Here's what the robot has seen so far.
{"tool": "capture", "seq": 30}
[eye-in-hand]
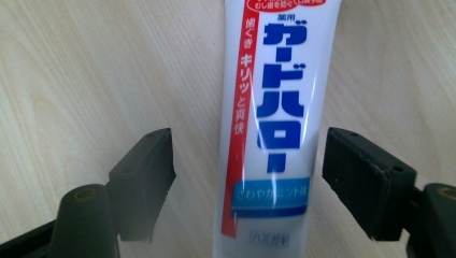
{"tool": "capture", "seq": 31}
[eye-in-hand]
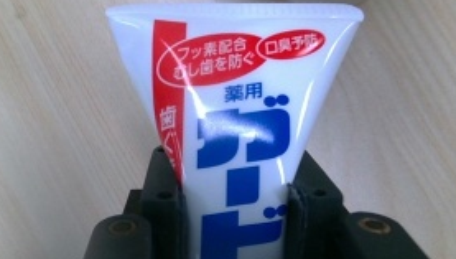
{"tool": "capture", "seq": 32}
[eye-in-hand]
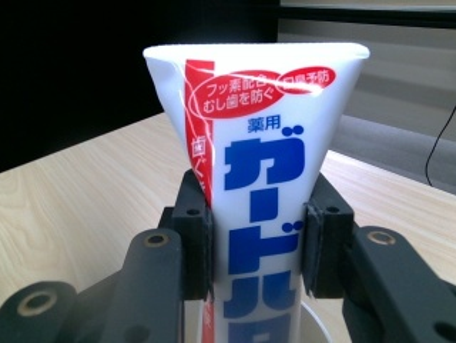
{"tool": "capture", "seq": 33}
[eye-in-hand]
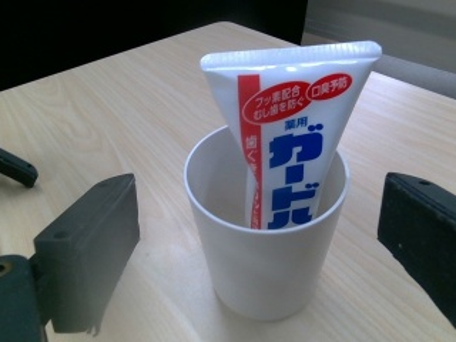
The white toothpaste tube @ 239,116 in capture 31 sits 7.5 cm from the camera.
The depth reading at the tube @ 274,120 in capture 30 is 9.5 cm.
